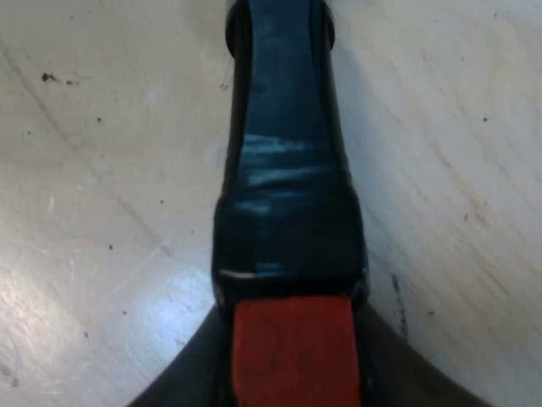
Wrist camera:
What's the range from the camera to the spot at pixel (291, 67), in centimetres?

10 cm

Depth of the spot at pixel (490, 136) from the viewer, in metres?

0.16 m

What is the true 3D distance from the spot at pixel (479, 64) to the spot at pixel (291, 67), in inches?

3 in

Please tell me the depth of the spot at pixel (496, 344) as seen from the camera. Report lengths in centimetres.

14 cm

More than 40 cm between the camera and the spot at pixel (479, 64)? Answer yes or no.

no

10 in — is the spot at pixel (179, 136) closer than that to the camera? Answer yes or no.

yes

